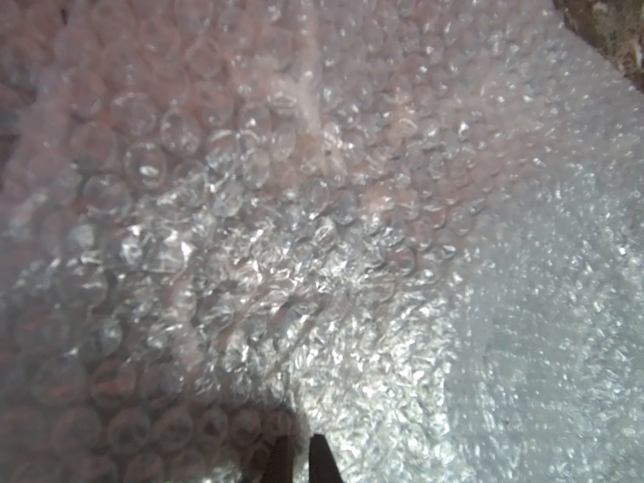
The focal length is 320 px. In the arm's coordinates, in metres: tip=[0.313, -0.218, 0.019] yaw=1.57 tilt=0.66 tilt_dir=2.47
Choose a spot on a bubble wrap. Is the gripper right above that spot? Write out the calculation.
Bubble wrap: pixel (217, 225)
Going straight down, the gripper lands at: (294, 446)
Gap right in the image: about -0.024 m
Gap up in the image: about 0.063 m
Image right, in the arm's axes = (cos(yaw), sin(yaw)) = (cos(1.57), sin(1.57)) = (0.001, 1.000)
Image up, in the arm's axes = (-sin(yaw), cos(yaw)) = (-1.000, 0.001)
Move = gap right * image right + gap up * image up = -0.024 * (0.001, 1.000) + 0.063 * (-1.000, 0.001) = (-0.063, -0.024) m
New position = tip + move = (0.313, -0.218) + (-0.063, -0.024) = (0.250, -0.242) m
Distance to move = sqrt((-0.063)^2 + (-0.024)^2) = 0.067 m
Lined up (within 0.02 m)? 0.067 >= 0.02, so no
